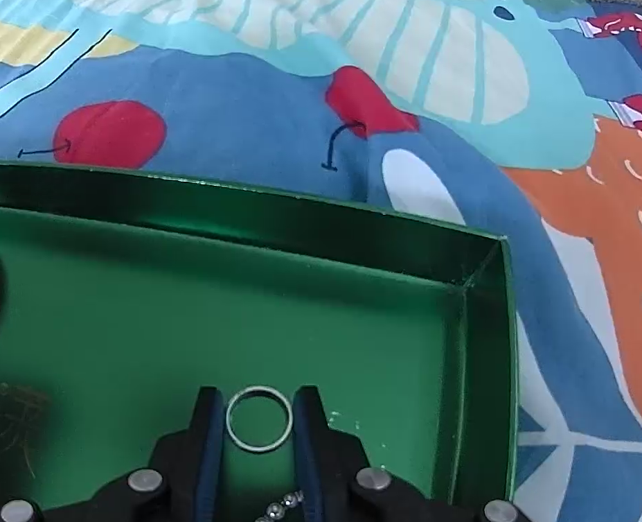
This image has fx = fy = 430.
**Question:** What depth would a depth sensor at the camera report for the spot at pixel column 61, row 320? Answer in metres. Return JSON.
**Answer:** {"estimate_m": 0.132}

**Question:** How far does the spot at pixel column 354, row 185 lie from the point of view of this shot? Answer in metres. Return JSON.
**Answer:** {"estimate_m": 0.173}

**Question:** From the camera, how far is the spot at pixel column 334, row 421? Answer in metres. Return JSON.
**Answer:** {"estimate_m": 0.124}

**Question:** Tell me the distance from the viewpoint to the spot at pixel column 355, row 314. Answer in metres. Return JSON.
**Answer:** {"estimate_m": 0.145}

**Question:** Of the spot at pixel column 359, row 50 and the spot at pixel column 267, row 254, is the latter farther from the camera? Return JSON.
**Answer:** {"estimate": false}

